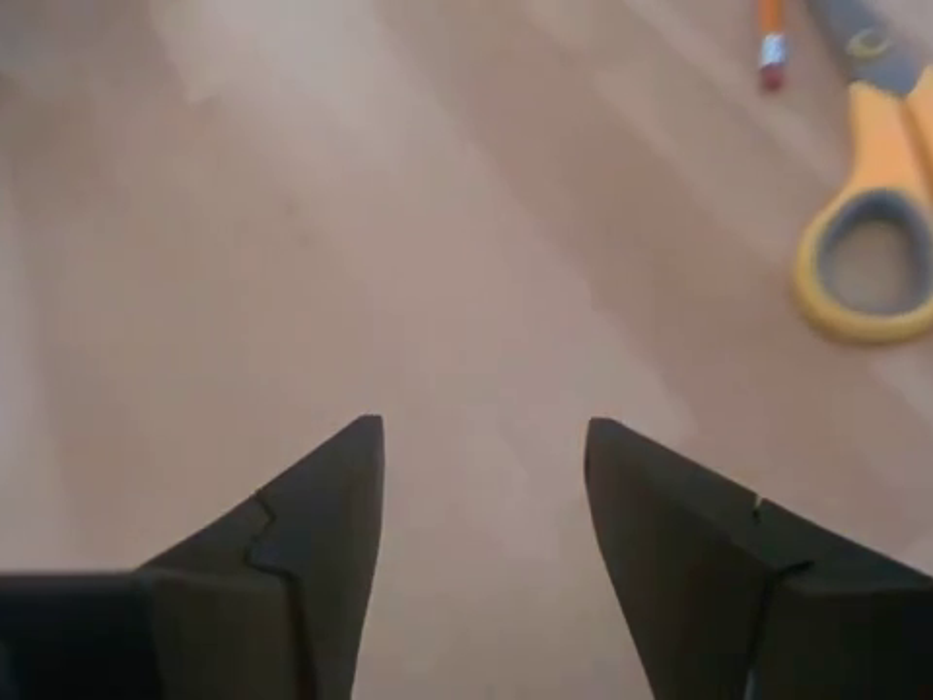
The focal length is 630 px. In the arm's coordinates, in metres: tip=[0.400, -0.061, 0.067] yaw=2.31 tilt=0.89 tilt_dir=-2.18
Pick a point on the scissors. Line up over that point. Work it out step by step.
Scissors: at (930, 154)
Spot straight below the gripper: (543, 544)
Error right in the image ≈ 0.123 m
Error up in the image ≈ 0.103 m
Image right, in the arm's axes = (cos(yaw), sin(yaw)) = (cos(2.31), sin(2.31)) = (-0.674, 0.739)
Image up, in the arm's axes = (-sin(yaw), cos(yaw)) = (-0.739, -0.674)
Move = error right × image right + error up × image up = 0.123 × (-0.674, 0.739) + 0.103 × (-0.739, -0.674) = (-0.159, 0.021) m
Target = tip + move = (0.400, -0.061) + (-0.159, 0.021) = (0.241, -0.040) m
Distance to move = √((-0.159)² + 0.021²) = 0.160 m
Lined up before moving (within 0.02 m)? 0.160 ≥ 0.02, so no
